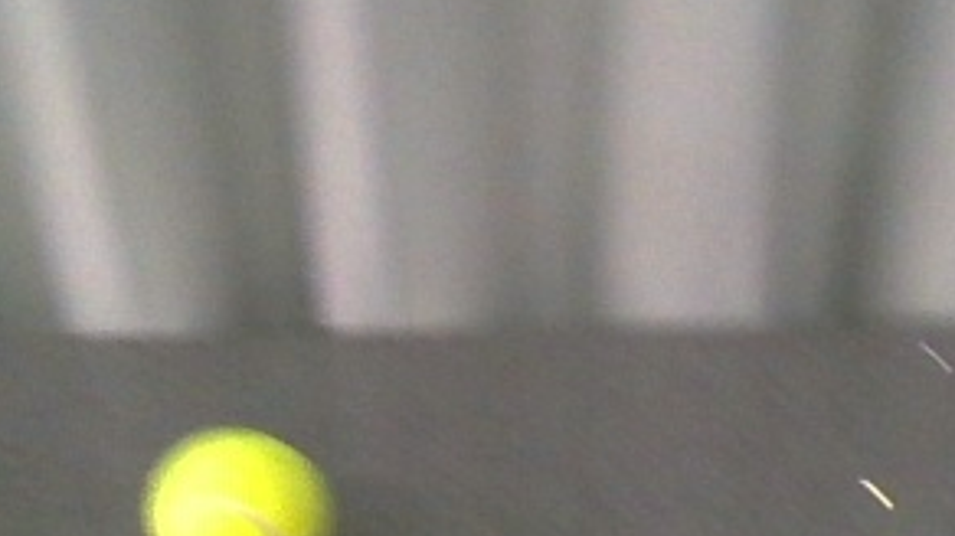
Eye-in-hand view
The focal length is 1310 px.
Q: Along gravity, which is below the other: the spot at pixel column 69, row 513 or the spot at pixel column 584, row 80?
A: the spot at pixel column 69, row 513
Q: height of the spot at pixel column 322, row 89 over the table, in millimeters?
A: approximately 139 mm
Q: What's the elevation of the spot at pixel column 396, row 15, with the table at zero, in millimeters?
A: approximately 178 mm
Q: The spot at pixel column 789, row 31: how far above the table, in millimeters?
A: approximately 166 mm
